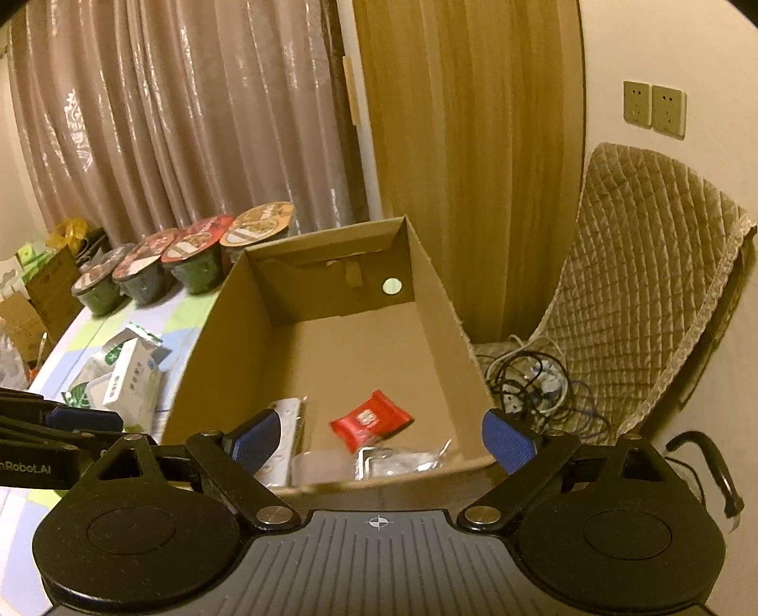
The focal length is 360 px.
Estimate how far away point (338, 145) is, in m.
1.342
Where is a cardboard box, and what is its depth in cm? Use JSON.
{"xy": [303, 319], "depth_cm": 49.1}
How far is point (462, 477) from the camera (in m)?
0.163
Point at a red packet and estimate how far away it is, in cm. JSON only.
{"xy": [377, 418], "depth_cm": 32.9}
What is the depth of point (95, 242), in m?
1.272
